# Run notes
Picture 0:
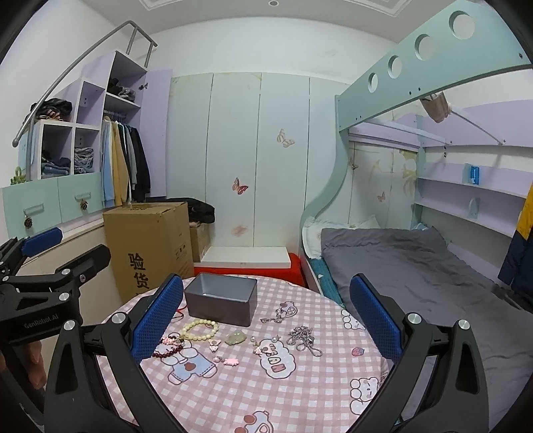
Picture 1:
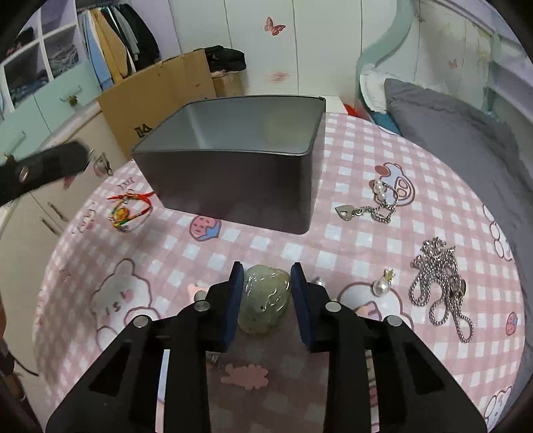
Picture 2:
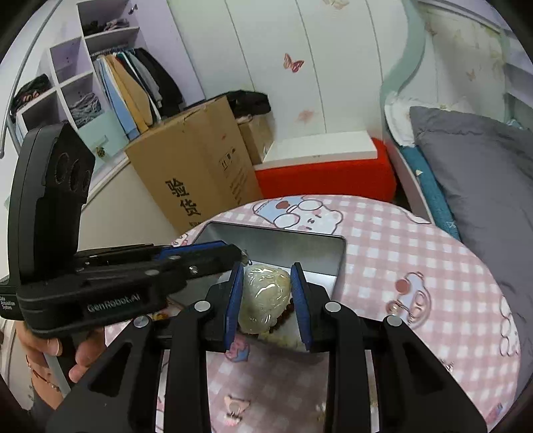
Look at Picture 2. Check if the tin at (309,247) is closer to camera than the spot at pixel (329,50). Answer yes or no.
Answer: Yes.
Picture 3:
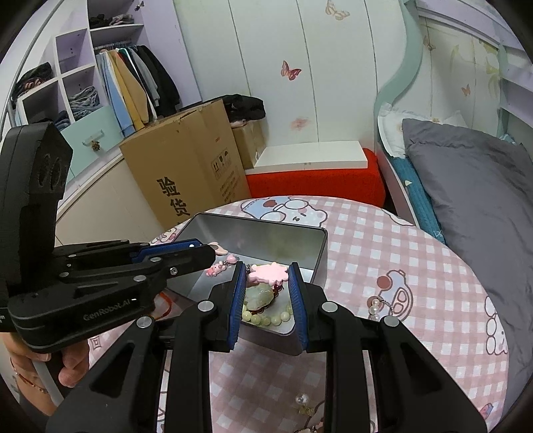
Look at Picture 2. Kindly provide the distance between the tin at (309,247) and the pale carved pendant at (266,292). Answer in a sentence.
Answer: The tin at (309,247) and the pale carved pendant at (266,292) sit about 0.07 m from each other.
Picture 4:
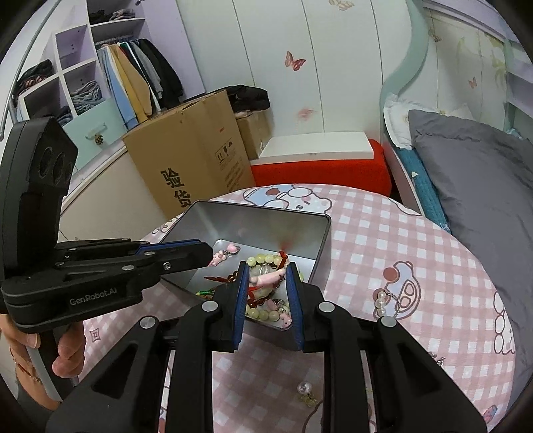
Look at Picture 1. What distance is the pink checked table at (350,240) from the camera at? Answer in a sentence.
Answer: The depth of the pink checked table at (350,240) is 0.14 m.
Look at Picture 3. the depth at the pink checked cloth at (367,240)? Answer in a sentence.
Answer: From the lens, the pink checked cloth at (367,240) is about 0.22 m away.
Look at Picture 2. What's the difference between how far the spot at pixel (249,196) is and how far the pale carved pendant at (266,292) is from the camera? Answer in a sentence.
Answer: The difference in camera distance, the spot at pixel (249,196) minus the pale carved pendant at (266,292), is 0.89 m.
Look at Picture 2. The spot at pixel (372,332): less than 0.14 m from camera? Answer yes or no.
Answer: Yes.
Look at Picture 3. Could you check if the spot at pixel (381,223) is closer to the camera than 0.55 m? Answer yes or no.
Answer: Yes.
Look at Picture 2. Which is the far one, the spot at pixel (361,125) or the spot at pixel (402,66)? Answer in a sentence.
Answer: Between the spot at pixel (361,125) and the spot at pixel (402,66), the more distant from the lens is the spot at pixel (361,125).
